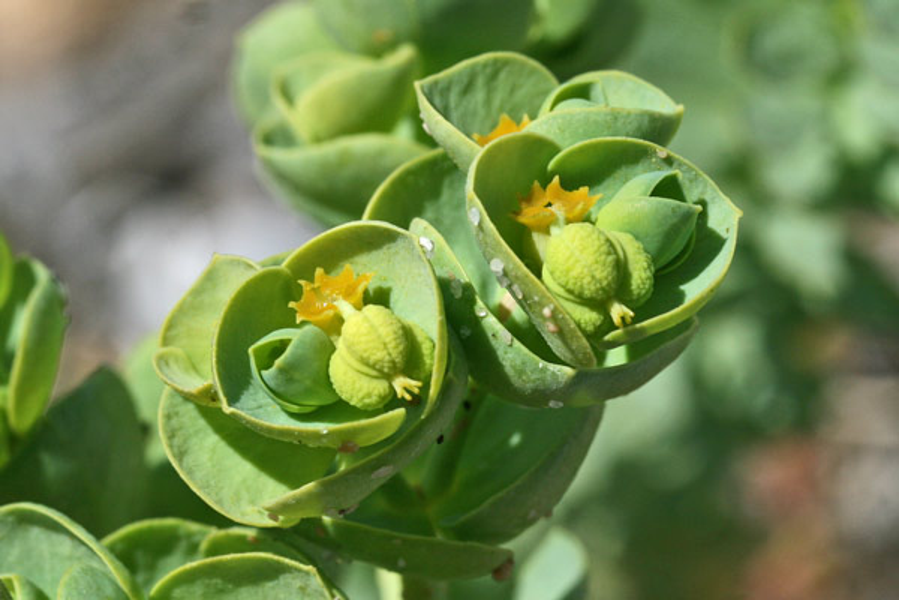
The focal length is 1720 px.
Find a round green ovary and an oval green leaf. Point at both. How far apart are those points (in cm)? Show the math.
Round green ovary: pixel (378, 359), depth ≈ 7.7 cm
Oval green leaf: pixel (405, 549), depth ≈ 8.6 cm
Gap across the image ≈ 1.0 cm
Depth gap = 8.6 - 7.7 = 0.9 cm
Straight-line distance = √(gap across the image² + depth gap²) = √(1.0² + 0.9²) = 1.3 cm
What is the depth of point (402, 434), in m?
0.079
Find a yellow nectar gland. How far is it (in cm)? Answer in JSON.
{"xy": [553, 206], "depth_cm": 8.0}
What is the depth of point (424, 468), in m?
0.096
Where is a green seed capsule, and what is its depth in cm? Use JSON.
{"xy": [598, 275], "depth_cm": 7.7}
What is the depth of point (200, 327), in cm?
8.4
